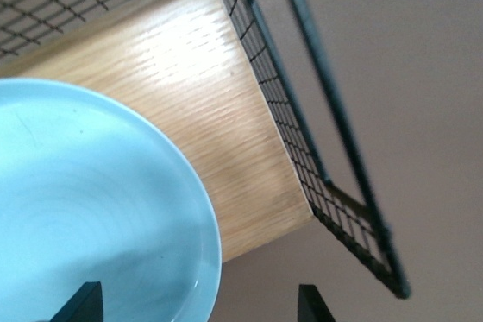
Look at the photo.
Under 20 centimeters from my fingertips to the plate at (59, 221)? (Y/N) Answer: Y
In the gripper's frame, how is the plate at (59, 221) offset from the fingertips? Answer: 8.4 centimeters to the left; 2.8 centimeters up; 3.1 centimeters forward
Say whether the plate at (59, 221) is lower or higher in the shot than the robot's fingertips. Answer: higher
